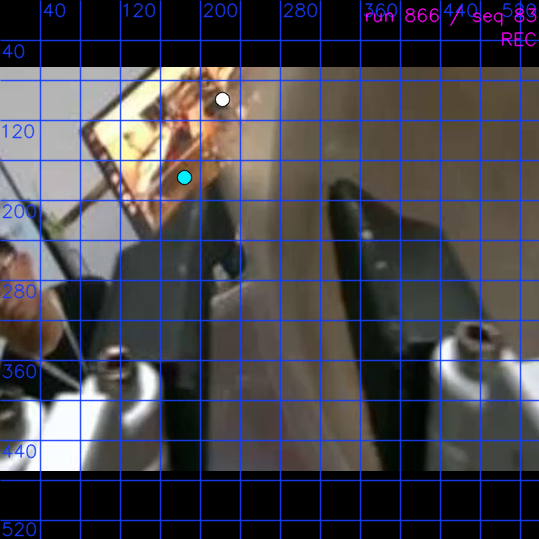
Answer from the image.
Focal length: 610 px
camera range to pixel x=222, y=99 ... 1.31 m
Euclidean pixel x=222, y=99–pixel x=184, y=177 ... 0.15 m
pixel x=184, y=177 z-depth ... 1.30 m
